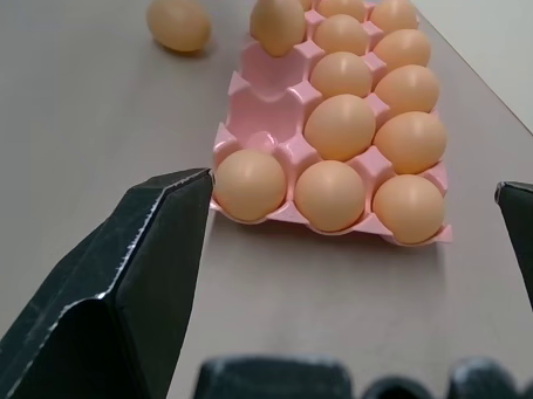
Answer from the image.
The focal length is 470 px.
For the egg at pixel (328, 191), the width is 3.6 centimetres.
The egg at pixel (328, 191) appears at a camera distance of 23.1 centimetres.
